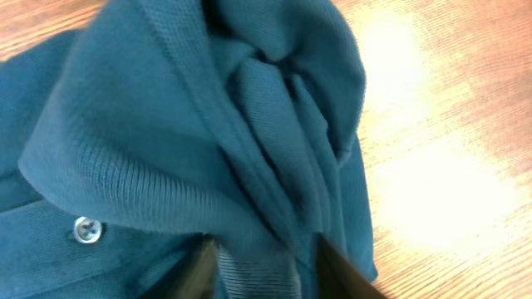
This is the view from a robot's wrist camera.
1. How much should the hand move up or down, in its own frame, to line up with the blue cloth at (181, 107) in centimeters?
up 3.9 centimetres
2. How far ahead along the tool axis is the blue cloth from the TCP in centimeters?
3.5 centimetres
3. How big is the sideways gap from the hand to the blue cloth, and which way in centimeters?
left 3.4 centimetres
